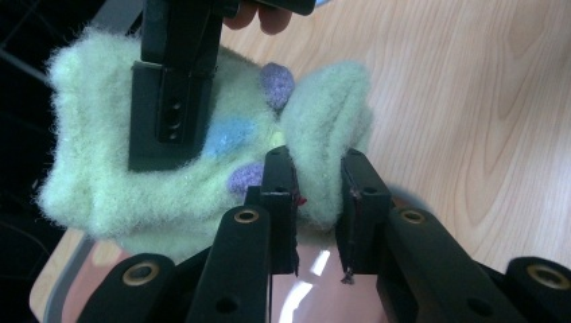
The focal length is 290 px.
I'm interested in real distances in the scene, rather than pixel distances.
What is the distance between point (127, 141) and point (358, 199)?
89mm

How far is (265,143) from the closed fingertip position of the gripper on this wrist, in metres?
0.025

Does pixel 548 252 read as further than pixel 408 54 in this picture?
No

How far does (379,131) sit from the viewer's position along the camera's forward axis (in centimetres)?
27.0

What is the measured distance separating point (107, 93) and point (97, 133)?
0.015m

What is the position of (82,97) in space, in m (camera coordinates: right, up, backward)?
(-0.073, 0.023, -0.104)

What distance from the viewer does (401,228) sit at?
6.8cm

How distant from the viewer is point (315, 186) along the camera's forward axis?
0.303 ft

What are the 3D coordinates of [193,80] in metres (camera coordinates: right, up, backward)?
(-0.027, 0.024, -0.085)

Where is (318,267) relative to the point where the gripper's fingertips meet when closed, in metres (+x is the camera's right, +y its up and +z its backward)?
(0.017, -0.078, -0.124)

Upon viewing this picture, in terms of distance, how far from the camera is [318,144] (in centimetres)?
9.5

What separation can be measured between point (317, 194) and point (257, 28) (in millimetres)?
390

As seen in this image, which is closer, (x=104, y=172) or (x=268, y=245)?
(x=268, y=245)

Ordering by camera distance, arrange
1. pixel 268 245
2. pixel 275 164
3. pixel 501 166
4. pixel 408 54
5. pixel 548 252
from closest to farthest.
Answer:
pixel 268 245 < pixel 275 164 < pixel 548 252 < pixel 501 166 < pixel 408 54

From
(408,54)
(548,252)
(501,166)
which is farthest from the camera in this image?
(408,54)

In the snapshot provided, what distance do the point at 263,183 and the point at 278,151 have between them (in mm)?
22

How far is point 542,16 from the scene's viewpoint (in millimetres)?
247

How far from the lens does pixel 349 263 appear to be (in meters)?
0.081

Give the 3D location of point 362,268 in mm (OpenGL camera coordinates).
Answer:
(21, -30, -81)

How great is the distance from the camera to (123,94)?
0.109 meters

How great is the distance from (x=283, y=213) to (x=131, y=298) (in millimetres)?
38

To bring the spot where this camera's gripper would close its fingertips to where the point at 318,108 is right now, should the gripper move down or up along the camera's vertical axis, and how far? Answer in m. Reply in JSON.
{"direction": "up", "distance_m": 0.025}

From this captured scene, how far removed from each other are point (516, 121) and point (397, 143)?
87mm

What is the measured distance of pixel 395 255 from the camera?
0.067m

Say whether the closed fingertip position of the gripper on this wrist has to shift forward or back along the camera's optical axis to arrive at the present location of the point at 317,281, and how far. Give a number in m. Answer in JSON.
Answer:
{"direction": "forward", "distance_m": 0.120}

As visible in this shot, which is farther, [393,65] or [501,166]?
[393,65]

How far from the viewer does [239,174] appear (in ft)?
0.319
